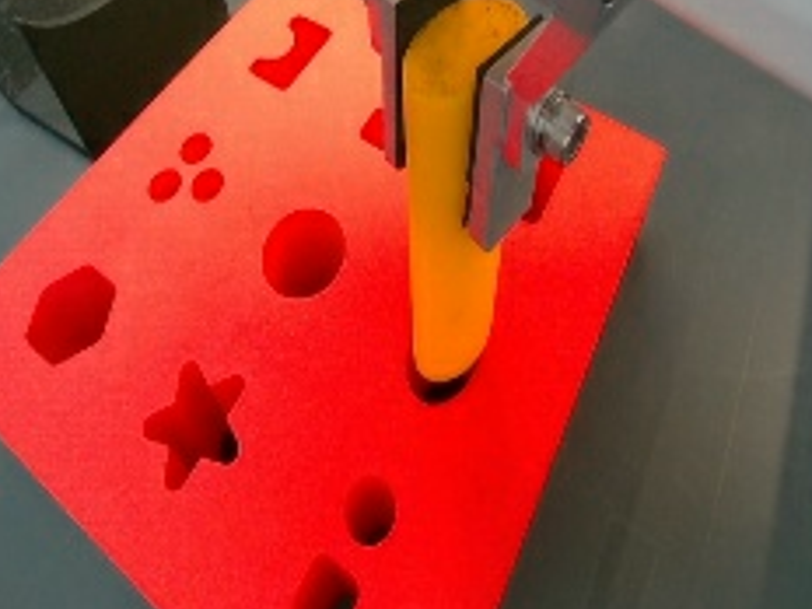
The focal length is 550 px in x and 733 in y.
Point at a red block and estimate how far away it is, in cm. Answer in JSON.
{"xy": [201, 351], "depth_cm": 21.1}
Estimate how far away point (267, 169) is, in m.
0.250
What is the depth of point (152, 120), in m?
0.266
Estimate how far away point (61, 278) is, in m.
0.228
